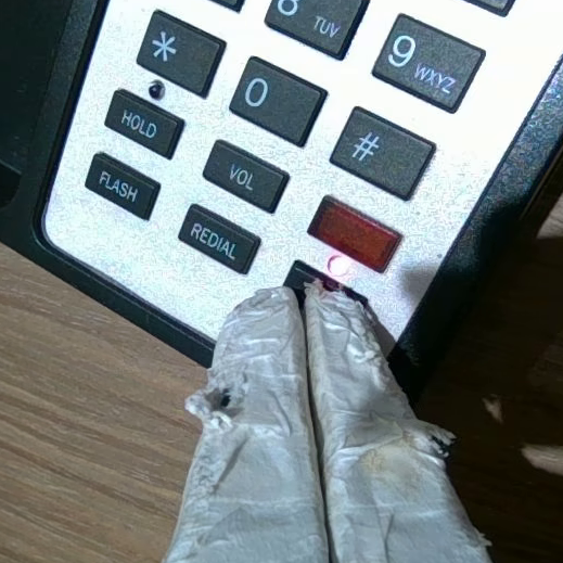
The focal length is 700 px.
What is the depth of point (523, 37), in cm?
10.2
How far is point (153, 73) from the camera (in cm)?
12.4
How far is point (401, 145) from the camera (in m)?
0.11
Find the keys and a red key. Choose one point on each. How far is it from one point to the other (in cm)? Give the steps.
Keys: at (256, 94), depth ≈ 11.9 cm
Red key: at (353, 232), depth ≈ 11.9 cm
Offset in the image plane ≈ 2.9 cm
Depth offset = 11.9 − 11.9 = 0.0 cm
Straight-line distance = √(offset in the image plane² + depth offset²) = √(2.9² + 0.0²) = 2.9 cm
